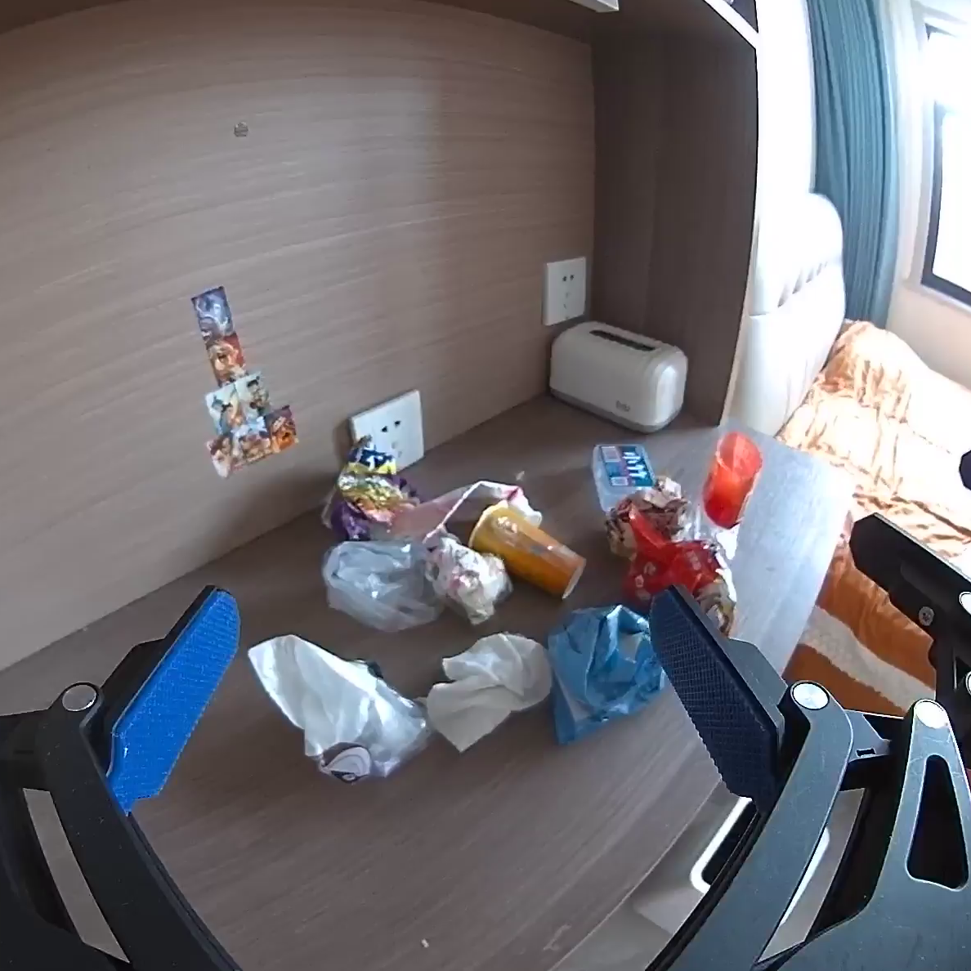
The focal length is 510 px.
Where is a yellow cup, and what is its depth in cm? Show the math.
Location: (504, 534)
Edges: (478, 519), (577, 582)
Size in pixels = √((577 − 478)² + (582 − 519)²) = 117 px
True size ≈ 9.2 cm
Distance = focal length × true size ÷ size in pixels = 510 × 9.2 ÷ 117 = 40.1 cm
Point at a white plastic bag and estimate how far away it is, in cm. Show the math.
Location: (378, 581)
Edges: (326, 588), (430, 583)
Size in pixels = √((430 − 326)² + (588 − 583)²) = 104 px
True size ≈ 7.8 cm
Distance = focal length × true size ÷ size in pixels = 510 × 7.8 ÷ 104 = 38.2 cm
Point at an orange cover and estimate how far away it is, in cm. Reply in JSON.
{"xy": [868, 393], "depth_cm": 116.6}
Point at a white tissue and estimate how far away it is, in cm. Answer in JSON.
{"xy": [500, 677], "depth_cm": 29.6}
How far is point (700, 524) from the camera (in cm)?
44.7
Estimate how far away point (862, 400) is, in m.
1.155
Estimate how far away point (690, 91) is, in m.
0.421
